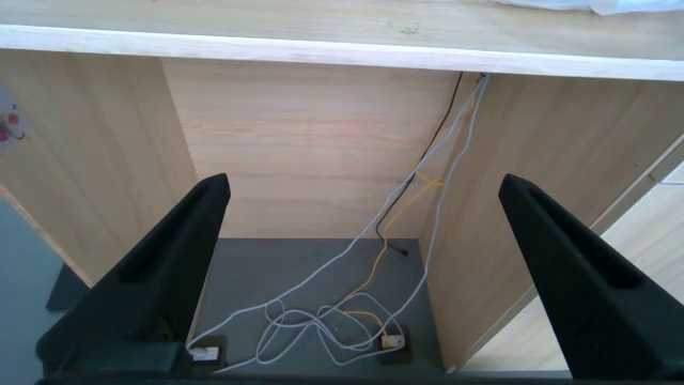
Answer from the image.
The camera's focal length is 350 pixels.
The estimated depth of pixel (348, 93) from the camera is 88.5 centimeters.
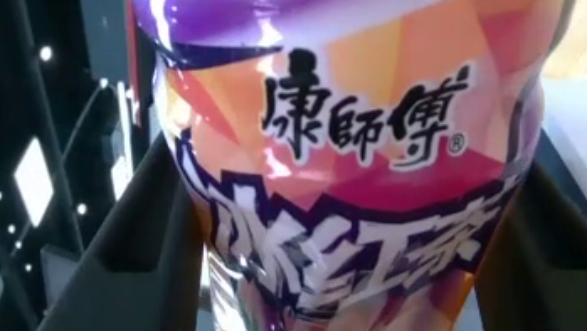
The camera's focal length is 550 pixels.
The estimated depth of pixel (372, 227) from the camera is 7.9 centimeters.
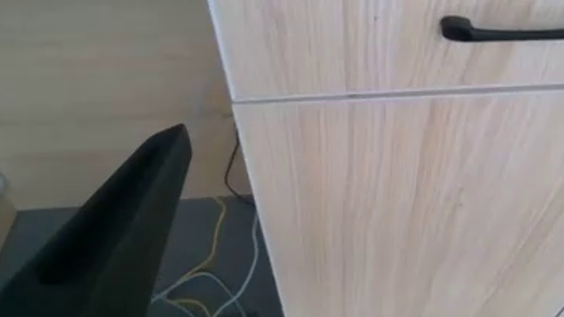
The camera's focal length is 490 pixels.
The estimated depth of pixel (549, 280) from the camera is 68.4 centimeters.
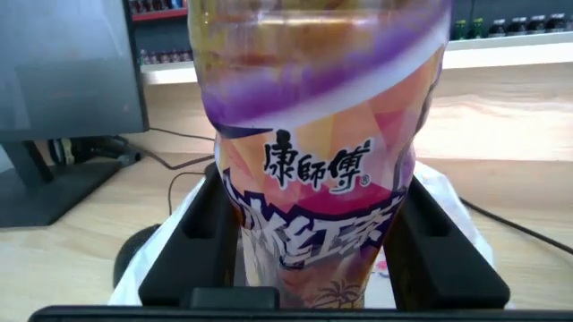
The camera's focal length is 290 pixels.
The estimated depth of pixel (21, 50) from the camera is 44.5 centimeters.
